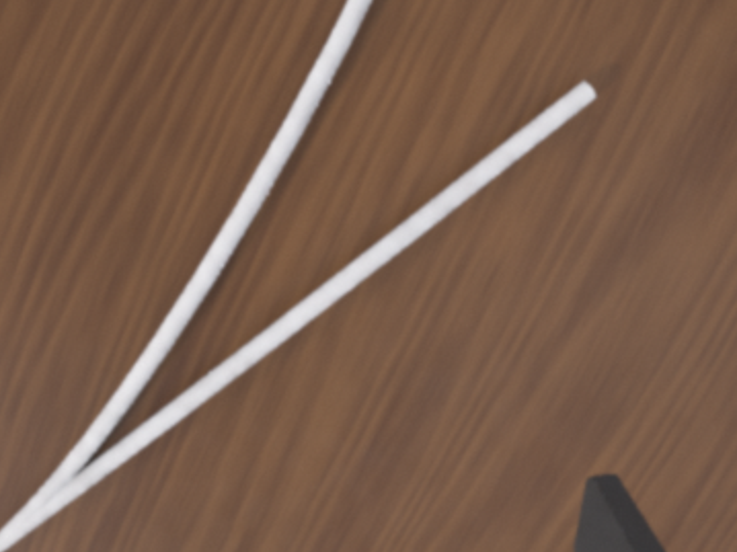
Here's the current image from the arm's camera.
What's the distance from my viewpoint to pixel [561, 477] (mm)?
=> It's 252 mm away.
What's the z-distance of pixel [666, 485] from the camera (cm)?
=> Its depth is about 25.5 cm.
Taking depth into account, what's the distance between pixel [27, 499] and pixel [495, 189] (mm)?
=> Estimated: 183 mm.
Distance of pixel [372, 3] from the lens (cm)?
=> I'd say 21.8 cm.
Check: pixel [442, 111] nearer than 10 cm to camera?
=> nope
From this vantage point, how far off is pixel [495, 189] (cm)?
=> Pixel [495, 189] sits about 23.1 cm away.
